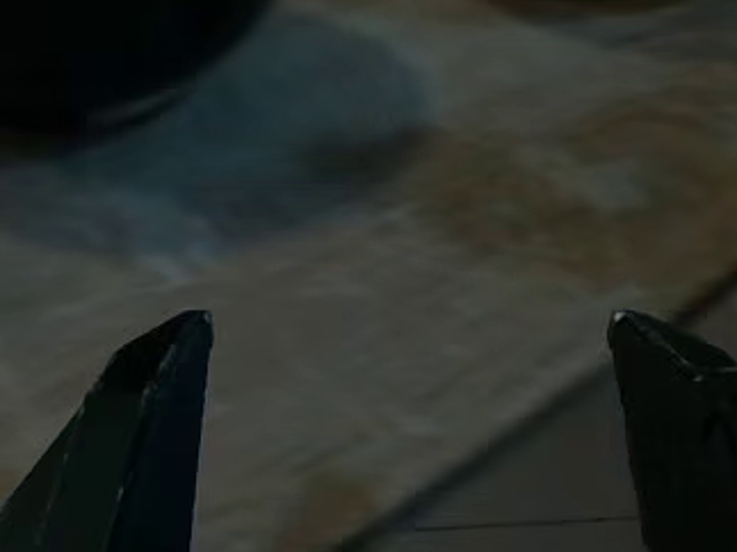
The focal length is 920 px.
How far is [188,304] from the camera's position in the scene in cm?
17.7

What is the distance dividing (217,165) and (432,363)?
7.7 centimetres

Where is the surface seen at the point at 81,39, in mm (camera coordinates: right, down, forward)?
(-59, -48, 184)

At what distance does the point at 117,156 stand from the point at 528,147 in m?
0.099

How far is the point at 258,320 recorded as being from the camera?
0.175 m

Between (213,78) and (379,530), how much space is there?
14.2 cm

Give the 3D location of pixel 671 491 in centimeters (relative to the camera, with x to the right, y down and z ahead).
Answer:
(3.0, 2.1, 9.2)

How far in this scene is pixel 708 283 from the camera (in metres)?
0.192

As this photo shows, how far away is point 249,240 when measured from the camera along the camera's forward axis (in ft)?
0.633

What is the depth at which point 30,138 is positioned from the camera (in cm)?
21.9

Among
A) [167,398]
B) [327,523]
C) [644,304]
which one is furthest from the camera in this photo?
[644,304]

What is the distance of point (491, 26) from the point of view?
0.904 ft

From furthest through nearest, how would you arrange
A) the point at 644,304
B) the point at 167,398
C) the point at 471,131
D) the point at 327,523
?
the point at 471,131 → the point at 644,304 → the point at 327,523 → the point at 167,398

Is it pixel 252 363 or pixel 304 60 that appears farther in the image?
pixel 304 60

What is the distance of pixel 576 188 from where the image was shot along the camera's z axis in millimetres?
214

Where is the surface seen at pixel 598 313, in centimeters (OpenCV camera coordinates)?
(4.6, 0.7, 18.2)

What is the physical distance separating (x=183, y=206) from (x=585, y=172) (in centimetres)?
9.4

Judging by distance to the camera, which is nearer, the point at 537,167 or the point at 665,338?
the point at 665,338

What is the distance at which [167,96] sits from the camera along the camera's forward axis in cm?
21.8

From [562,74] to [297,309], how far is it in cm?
12.0

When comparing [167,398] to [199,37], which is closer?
[167,398]

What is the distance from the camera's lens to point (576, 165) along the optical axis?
8.71 inches

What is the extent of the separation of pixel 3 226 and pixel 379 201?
8.1cm
